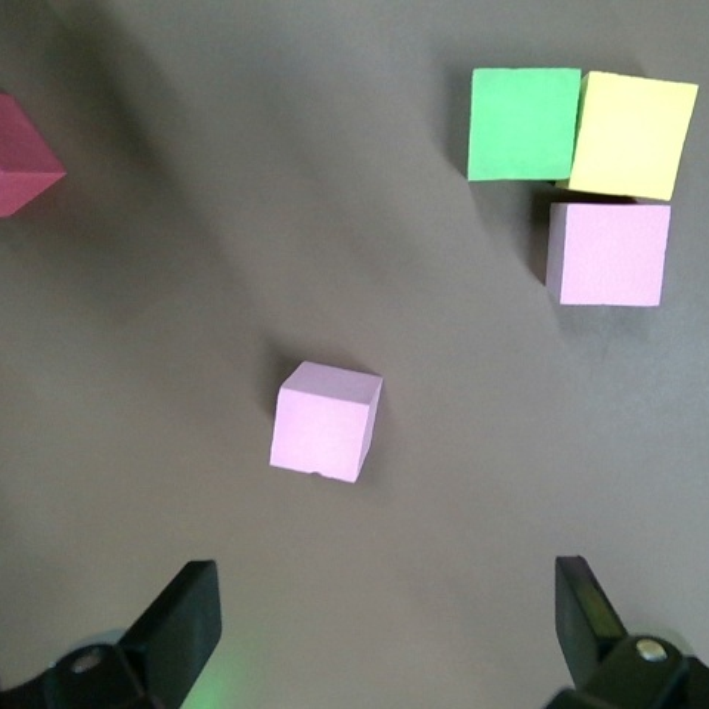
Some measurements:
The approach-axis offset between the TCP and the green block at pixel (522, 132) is 18.0cm.
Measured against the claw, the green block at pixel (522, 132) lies right.
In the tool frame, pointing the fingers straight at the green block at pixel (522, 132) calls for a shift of 6.7cm to the right and 16.8cm up.
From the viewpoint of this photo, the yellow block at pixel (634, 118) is 31.8cm away.
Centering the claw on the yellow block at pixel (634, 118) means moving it 12.9cm to the right and 17.4cm up.
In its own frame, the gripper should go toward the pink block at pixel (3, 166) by 25.0cm to the left and 15.5cm up.
